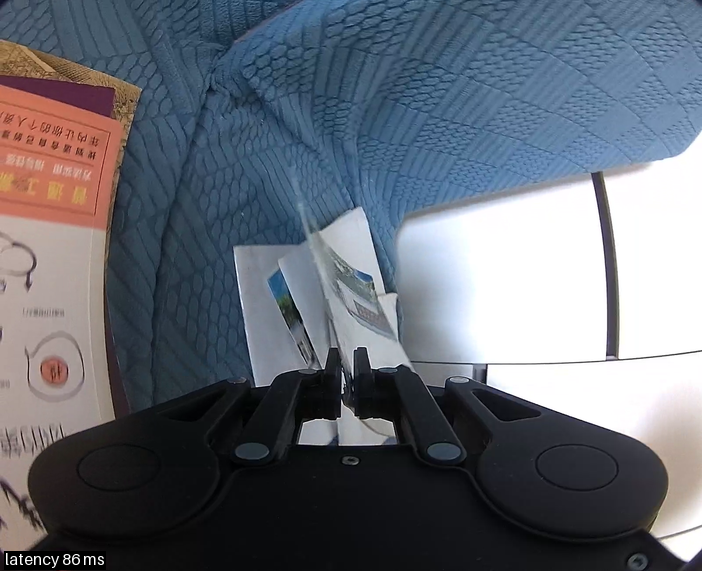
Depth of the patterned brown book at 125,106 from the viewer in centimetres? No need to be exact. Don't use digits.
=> Twelve centimetres.
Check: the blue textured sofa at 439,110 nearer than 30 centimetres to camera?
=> Yes.
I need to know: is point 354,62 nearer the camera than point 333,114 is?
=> Yes.
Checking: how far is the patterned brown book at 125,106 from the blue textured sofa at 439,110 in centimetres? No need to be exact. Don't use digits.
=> Twenty-three centimetres.
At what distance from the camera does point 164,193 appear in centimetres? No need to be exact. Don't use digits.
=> Fifteen centimetres.
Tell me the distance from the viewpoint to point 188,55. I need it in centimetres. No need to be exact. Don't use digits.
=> Fifteen centimetres.
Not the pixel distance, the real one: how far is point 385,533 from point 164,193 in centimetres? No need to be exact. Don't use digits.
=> Eighteen centimetres.
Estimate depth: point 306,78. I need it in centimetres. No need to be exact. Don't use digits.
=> Twenty centimetres.
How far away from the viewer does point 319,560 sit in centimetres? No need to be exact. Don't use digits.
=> Three centimetres.
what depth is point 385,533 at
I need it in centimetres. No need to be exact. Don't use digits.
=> Four centimetres.
